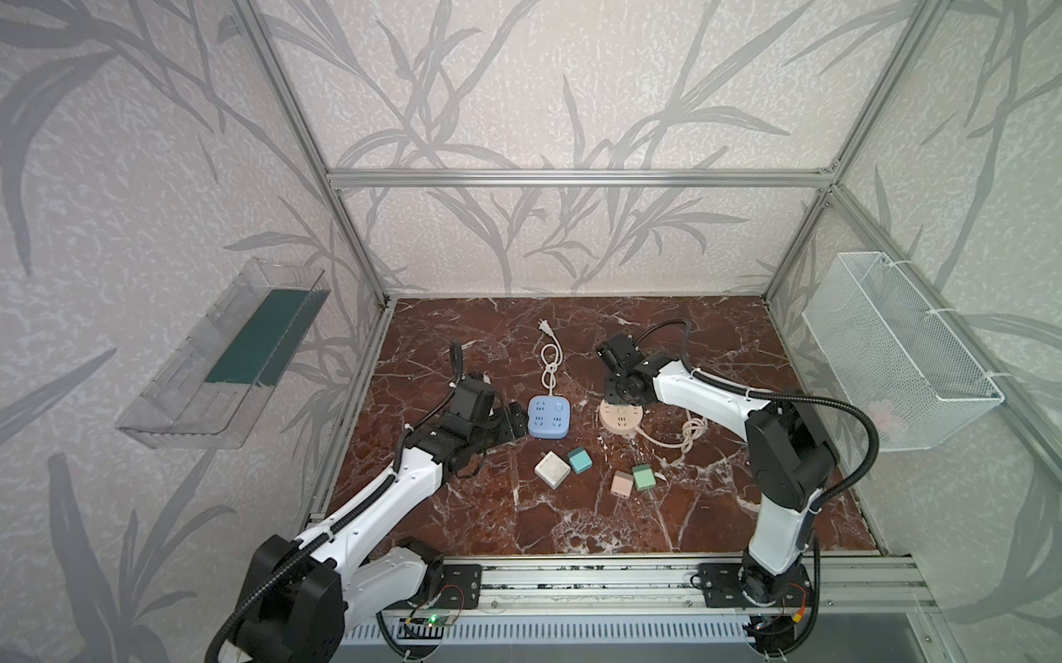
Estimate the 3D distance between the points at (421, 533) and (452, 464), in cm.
33.7
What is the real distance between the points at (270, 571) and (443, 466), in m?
0.214
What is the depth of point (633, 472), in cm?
87.5
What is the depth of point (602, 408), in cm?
96.6
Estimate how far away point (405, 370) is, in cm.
107.4
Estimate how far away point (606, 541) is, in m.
0.807
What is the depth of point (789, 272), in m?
1.171
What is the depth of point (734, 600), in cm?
73.7
